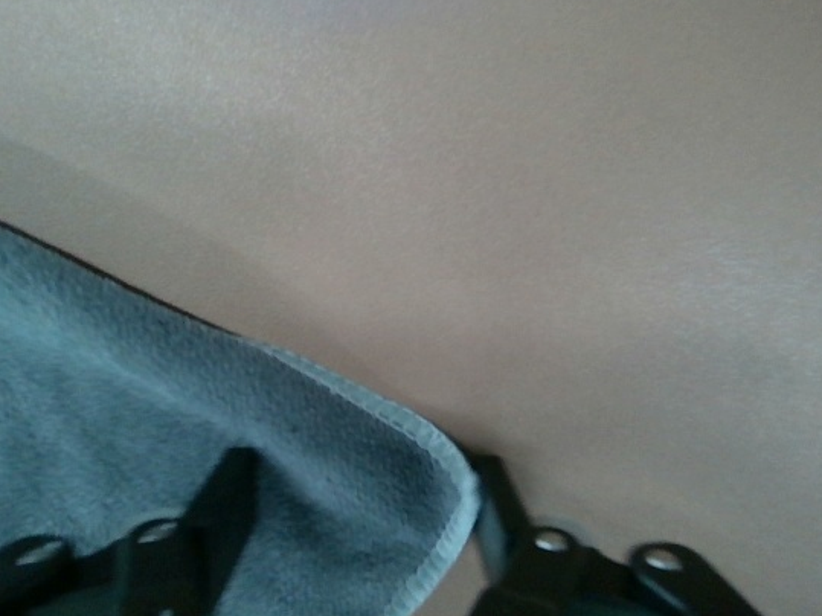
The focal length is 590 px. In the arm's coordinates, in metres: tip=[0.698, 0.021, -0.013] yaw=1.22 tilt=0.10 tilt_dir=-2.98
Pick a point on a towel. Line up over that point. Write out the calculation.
Towel: pixel (115, 418)
Where the gripper would land: (367, 480)
Offset right in the image ≈ -0.062 m
Offset up in the image ≈ 0.022 m
Image right, in the arm's axes = (cos(yaw), sin(yaw)) = (cos(1.22), sin(1.22)) = (0.344, 0.939)
Image up, in the arm's axes = (-sin(yaw), cos(yaw)) = (-0.939, 0.344)
Move = offset right × image right + offset up × image up = -0.062 × (0.344, 0.939) + 0.022 × (-0.939, 0.344) = (-0.042, -0.051) m
Goal = tip + move = (0.698, 0.021) + (-0.042, -0.051) = (0.656, -0.030) m
Length of the move = √((-0.042)² + (-0.051)²) = 0.066 m
Lined up to begin with (within 0.02 m)? 0.066 ≥ 0.02, so no
